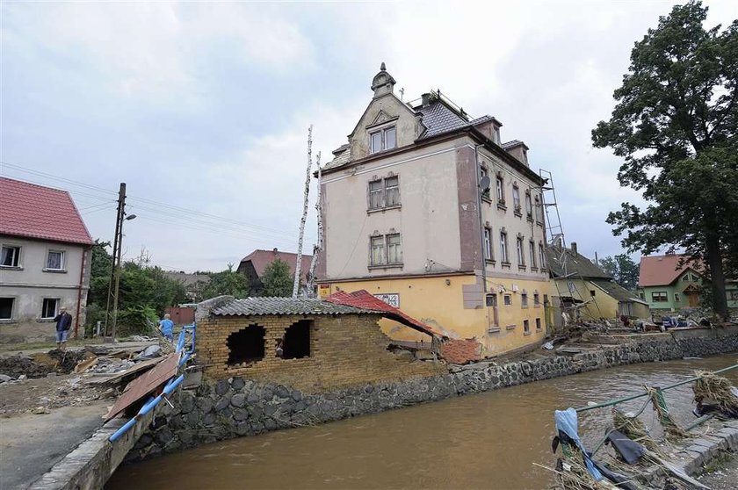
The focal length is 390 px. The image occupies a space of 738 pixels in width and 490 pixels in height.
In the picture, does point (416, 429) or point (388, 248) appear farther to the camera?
point (388, 248)

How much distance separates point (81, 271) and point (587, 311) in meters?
36.0

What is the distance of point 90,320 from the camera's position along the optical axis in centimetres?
2433

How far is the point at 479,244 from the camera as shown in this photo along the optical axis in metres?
17.4

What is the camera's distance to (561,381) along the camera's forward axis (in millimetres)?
16719

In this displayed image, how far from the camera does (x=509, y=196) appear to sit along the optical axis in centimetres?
2159

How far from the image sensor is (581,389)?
1494 cm

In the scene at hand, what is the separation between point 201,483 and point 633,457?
719 cm

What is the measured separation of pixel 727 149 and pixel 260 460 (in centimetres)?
2747

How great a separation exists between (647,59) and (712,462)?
88.1 ft

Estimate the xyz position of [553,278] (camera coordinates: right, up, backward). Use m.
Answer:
(13.07, -2.40, -27.78)

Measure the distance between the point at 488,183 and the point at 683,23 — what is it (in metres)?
18.5

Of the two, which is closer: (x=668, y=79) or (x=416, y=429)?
(x=416, y=429)

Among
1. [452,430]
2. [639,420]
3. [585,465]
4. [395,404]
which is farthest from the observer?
[395,404]

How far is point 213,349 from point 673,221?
91.5 ft

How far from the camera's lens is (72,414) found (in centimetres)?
710

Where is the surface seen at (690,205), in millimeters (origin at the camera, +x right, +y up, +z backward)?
(19130, 2329, -23312)

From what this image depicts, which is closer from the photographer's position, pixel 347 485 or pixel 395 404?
pixel 347 485

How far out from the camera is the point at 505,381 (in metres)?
15.7

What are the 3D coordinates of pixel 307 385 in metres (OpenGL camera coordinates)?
(-1.74, -3.96, -10.98)

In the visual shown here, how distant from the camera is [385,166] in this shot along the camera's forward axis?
67.2ft

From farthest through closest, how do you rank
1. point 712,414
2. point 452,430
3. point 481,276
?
point 481,276 > point 452,430 > point 712,414

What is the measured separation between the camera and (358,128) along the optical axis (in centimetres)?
2175
